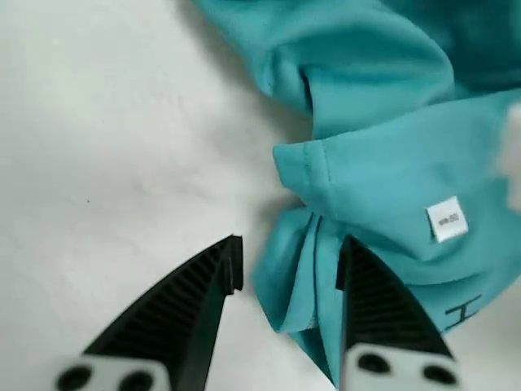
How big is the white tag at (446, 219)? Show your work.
Physical size ≈ 1.9 cm
Opposite edges: (440, 202), (453, 237)
Size in pixels = √((453 − 440)² + (237 − 202)²) = 37 px
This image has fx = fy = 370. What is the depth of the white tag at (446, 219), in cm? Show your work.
Depth = focal length × physical size / size in pixels = 370 × 1.9 / 37 = 19.0 cm
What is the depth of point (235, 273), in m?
0.124
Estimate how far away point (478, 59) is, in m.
0.173
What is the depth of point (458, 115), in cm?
17.1
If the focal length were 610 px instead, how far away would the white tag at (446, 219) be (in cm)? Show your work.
Depth = focal length × physical size / size in pixels = 610 × 1.9 / 37 = 31.3 cm
